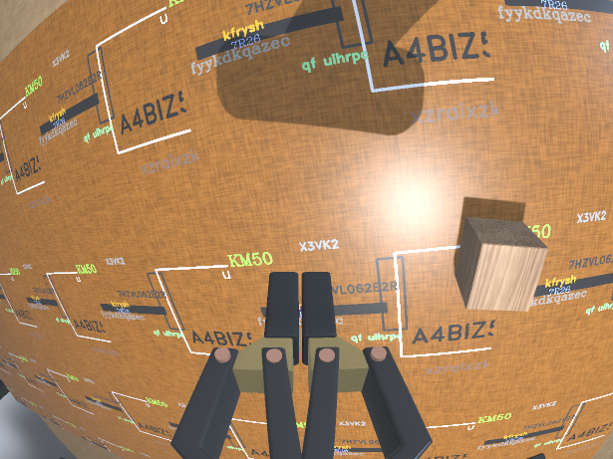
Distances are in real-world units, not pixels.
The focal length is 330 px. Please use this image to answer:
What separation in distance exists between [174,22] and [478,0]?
27.1cm

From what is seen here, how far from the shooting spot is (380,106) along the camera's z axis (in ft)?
0.831

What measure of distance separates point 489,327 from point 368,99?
25.8cm

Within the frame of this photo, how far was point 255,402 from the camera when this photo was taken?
0.428 metres

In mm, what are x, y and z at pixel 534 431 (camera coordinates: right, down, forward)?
(342, 302, 352)

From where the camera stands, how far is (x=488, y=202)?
261 mm

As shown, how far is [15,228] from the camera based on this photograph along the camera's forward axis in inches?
16.99

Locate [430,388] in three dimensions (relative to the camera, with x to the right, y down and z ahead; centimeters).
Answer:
(14.9, 19.2, 35.2)

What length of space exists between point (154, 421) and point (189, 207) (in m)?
0.490

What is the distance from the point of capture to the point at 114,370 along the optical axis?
499mm

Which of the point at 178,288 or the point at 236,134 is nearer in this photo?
the point at 236,134

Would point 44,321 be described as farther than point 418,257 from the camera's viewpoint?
Yes

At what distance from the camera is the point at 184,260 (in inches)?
14.01

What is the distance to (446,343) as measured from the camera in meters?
0.323

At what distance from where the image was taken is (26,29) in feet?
3.206

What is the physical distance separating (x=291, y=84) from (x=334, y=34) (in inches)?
2.20
